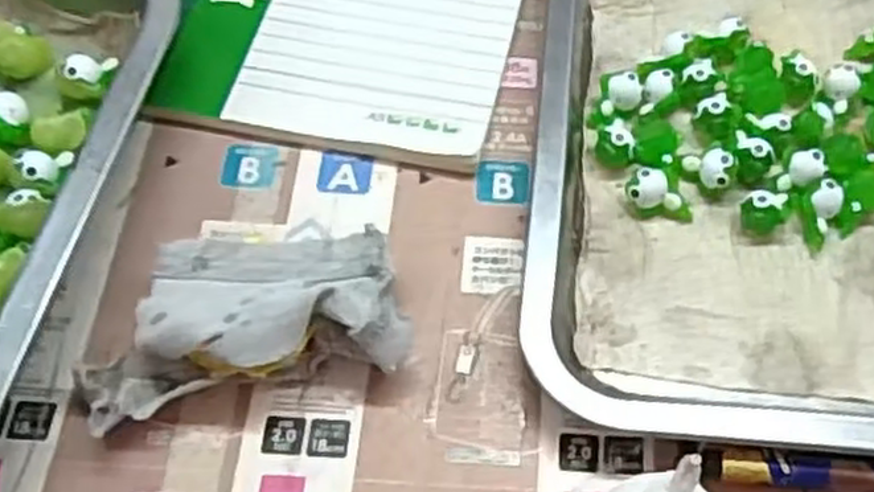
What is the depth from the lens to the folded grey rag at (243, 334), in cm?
31.1
